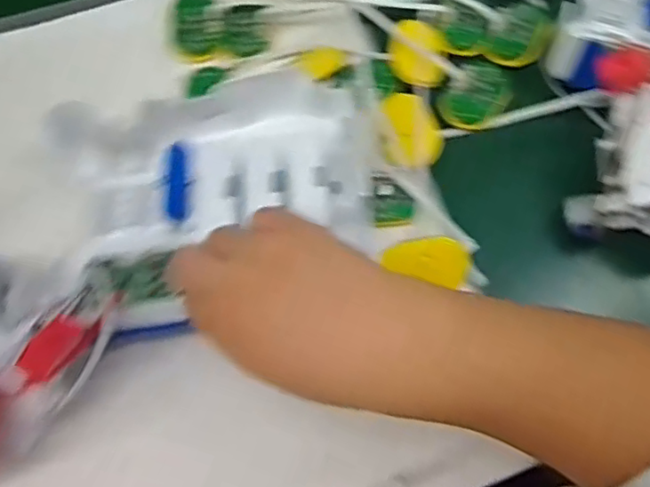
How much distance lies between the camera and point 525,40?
0.402 metres

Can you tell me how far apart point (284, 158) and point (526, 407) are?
173mm

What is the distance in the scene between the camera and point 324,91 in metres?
0.380

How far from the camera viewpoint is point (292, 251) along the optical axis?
0.933ft

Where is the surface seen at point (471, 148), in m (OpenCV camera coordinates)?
(0.105, -0.069, 0.416)

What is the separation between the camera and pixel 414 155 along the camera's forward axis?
0.371m

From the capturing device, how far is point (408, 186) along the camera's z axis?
14.63 inches

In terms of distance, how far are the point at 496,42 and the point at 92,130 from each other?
0.279m

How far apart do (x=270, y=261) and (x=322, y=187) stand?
6.4cm

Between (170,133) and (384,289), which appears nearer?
(384,289)

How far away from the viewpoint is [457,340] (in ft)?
0.964

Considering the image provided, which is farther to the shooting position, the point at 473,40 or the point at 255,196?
the point at 473,40

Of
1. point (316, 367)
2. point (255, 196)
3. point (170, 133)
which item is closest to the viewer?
point (316, 367)

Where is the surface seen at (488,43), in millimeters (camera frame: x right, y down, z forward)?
(117, -143, 403)

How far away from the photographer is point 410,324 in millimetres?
294

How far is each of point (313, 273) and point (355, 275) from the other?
20 millimetres

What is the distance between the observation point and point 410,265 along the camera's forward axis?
0.356 metres

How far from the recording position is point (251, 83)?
374mm

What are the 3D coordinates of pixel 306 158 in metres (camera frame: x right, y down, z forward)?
(-0.009, -0.048, 0.328)

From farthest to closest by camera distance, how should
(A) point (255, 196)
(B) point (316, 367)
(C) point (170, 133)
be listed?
(C) point (170, 133) > (A) point (255, 196) > (B) point (316, 367)

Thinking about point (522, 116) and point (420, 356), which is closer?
point (420, 356)

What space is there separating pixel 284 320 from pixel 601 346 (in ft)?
0.491

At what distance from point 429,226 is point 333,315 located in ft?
0.361
